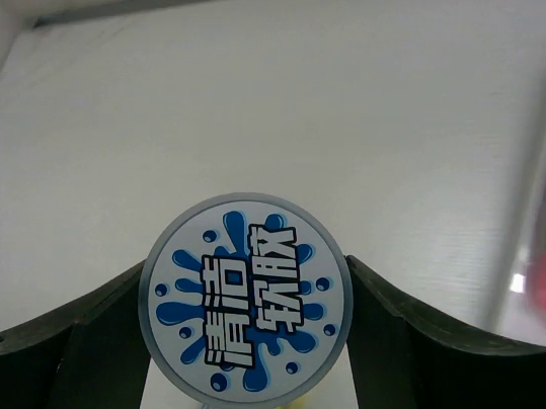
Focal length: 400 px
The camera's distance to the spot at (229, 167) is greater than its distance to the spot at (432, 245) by 8.5 centimeters.
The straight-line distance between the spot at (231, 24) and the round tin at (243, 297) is 44.9 centimeters.
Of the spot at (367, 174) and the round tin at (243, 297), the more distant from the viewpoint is the spot at (367, 174).
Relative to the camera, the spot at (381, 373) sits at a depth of 9.3 centimeters.
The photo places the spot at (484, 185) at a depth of 32.6 centimeters.
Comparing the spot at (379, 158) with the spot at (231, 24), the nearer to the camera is the spot at (379, 158).
